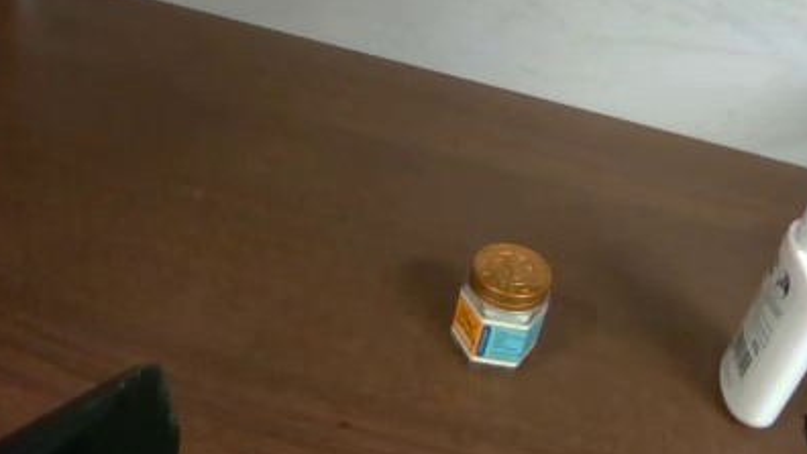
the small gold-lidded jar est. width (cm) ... 3.9
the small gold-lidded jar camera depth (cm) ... 30.2
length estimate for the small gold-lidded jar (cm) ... 5.8
